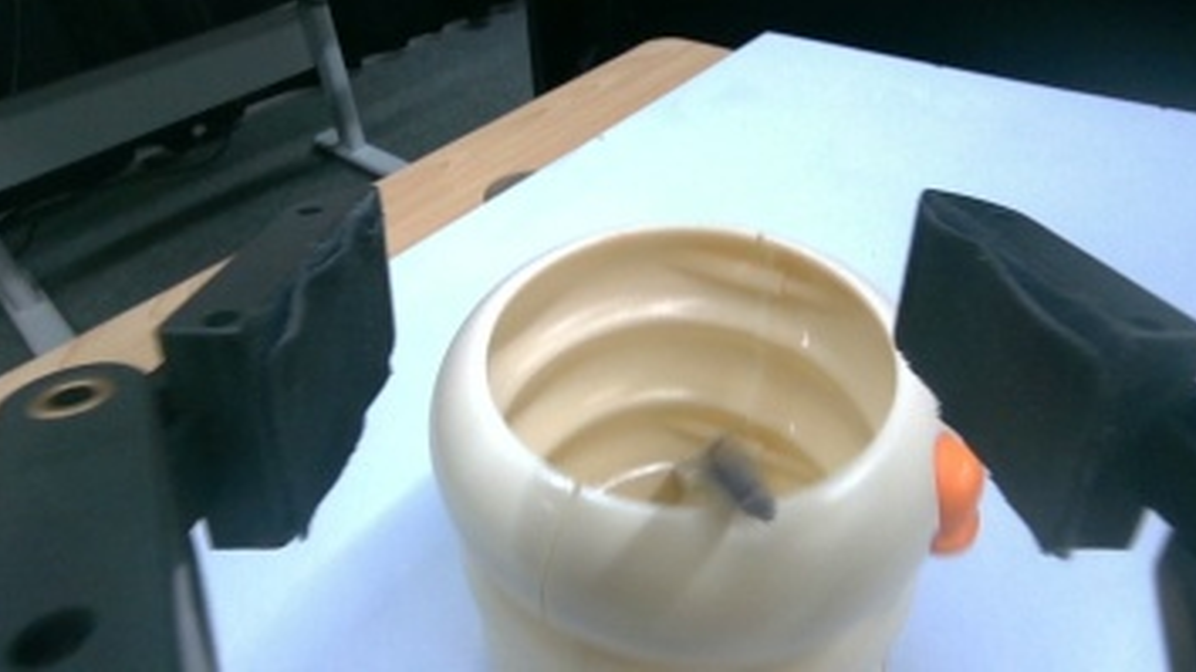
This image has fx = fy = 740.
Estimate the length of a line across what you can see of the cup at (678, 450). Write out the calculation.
True size ≈ 8.8 cm
Opposite edges: (434, 450), (934, 450)
Size in the image = 934 − 434 = 500 px
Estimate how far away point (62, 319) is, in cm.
138.5
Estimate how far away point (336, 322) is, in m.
0.088
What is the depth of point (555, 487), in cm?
11.9
